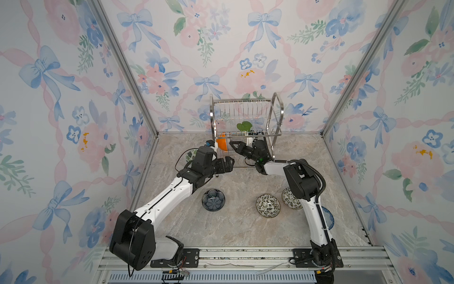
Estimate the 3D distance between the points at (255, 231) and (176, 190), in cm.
48.4
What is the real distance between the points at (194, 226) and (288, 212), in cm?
46.9
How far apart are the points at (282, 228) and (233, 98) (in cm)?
75.6
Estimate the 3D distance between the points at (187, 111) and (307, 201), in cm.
86.0
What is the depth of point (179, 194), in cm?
52.5
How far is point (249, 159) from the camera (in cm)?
94.4
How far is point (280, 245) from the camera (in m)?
0.792
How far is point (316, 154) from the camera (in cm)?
111.6
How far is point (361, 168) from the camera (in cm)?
92.0
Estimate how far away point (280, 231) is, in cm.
83.0
